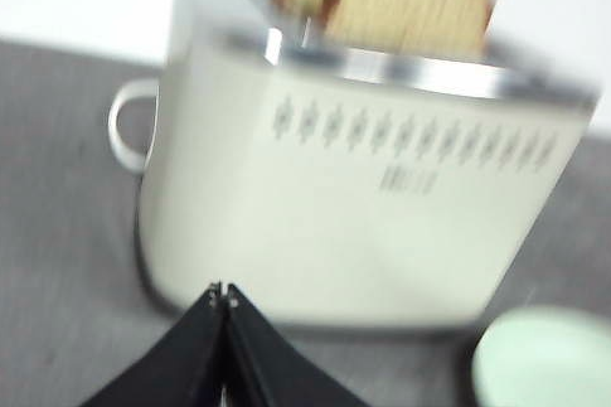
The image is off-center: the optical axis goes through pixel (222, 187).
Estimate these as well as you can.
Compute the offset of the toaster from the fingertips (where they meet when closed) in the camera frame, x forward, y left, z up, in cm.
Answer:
(18.1, -7.1, 2.0)
